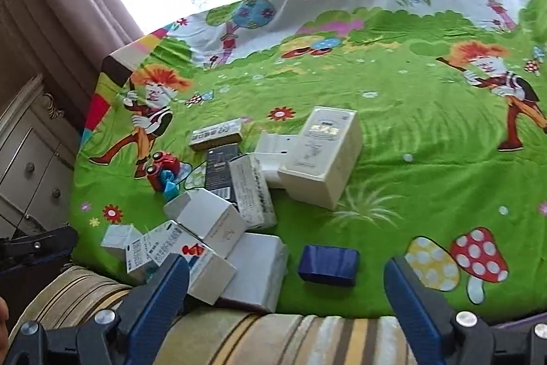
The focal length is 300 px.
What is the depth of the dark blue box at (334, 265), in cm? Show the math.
True span ≈ 4.8 cm
Edges: (300, 261), (357, 269)
Span in pixels = sqrt((357 - 300)^2 + (269 - 261)^2) = 58 px
Depth = focal length * true span / span in pixels = 300 * 4.8 / 58 = 24.8 cm
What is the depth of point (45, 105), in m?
0.590
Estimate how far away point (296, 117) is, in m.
0.397
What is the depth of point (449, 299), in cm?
20.7
